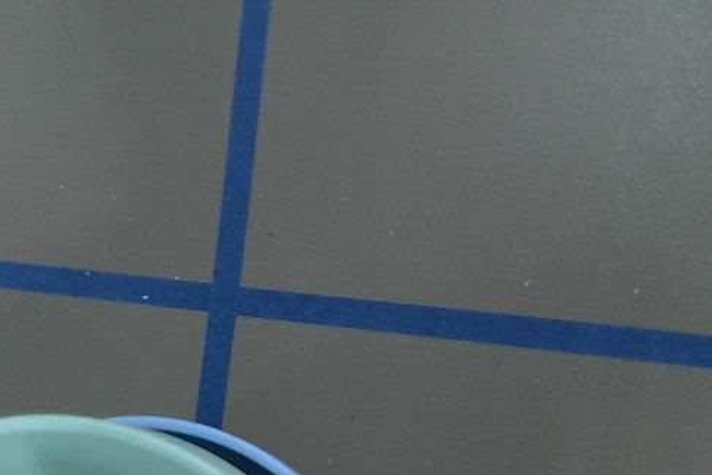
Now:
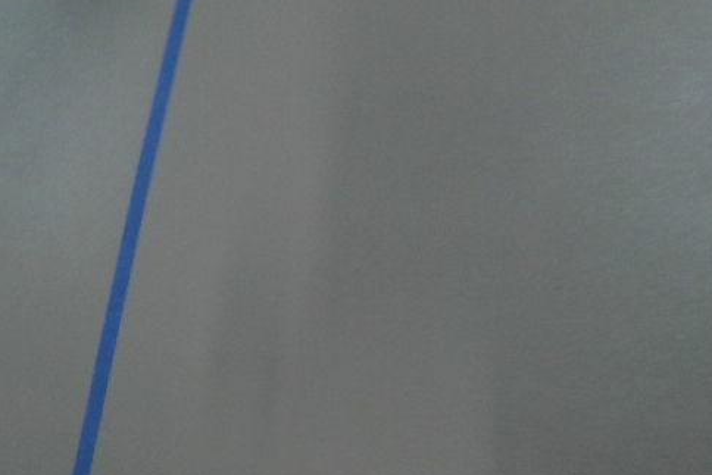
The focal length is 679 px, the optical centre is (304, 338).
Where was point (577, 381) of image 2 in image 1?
out of view
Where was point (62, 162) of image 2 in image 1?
out of view
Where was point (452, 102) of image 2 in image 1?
out of view
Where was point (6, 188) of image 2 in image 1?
out of view
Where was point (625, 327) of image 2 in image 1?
out of view
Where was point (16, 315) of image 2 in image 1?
[99, 14]
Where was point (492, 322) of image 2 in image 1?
out of view
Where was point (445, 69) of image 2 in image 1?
out of view
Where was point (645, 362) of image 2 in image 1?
out of view
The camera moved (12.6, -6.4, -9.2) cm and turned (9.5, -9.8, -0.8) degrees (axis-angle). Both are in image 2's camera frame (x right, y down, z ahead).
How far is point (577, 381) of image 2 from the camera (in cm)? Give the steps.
In image 1: out of view, so can't triangulate
Estimated depth ≈ 26.5 cm
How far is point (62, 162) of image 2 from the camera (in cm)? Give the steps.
In image 1: out of view, so can't triangulate
Estimated depth ≈ 37.8 cm
